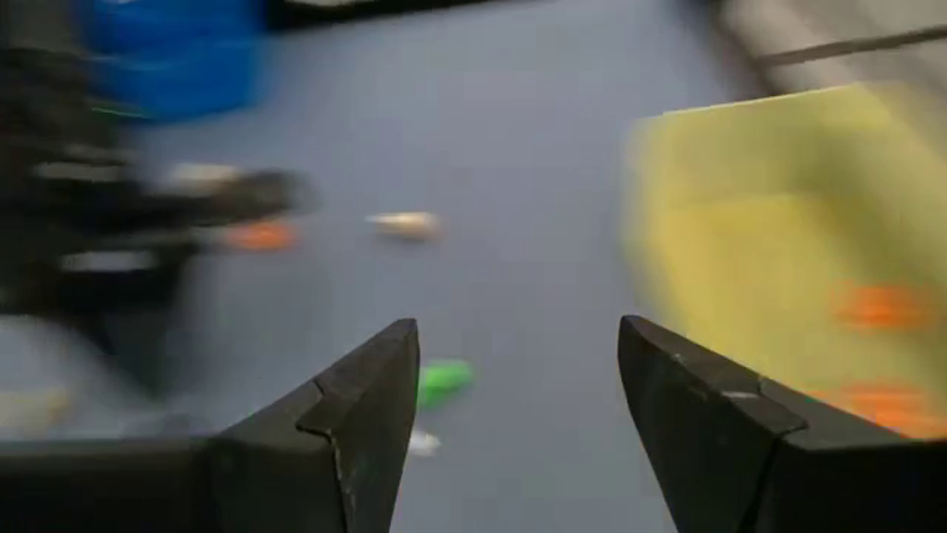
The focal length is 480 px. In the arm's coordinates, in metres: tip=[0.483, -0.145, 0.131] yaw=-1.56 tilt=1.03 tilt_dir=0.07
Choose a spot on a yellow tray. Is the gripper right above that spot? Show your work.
Yellow tray: pixel (770, 222)
Going straight down, the gripper lands at: (524, 490)
Gap right in the picture ≈ 0.152 m
Gap up in the picture ≈ 0.139 m
Picture right, in the arm's axes = (cos(yaw), sin(yaw)) = (cos(-1.56), sin(-1.56)) = (0.011, -1.000)
Picture up, in the arm's axes = (-sin(yaw), cos(yaw)) = (1.000, 0.011)
Move = gap right · picture right + gap up · picture up = 0.152 · (0.011, -1.000) + 0.139 · (1.000, 0.011) = (0.141, -0.150) m
Target = tip + move = (0.483, -0.145) + (0.141, -0.150) = (0.624, -0.295) m
Length of the move = √(0.141² + (-0.150)²) = 0.206 m
Lined up (within 0.02 m)? 0.206 ≥ 0.02, so no
